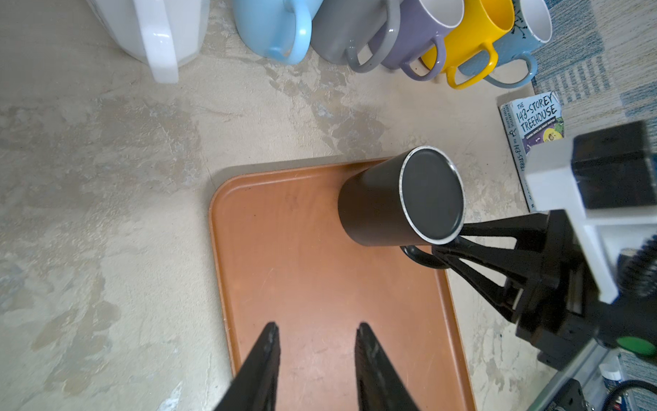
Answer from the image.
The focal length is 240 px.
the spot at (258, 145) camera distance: 24.7 cm
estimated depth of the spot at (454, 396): 32.5 cm
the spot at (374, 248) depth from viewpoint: 29.4 cm
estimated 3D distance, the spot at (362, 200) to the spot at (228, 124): 14.9 cm
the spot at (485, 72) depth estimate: 32.5 cm
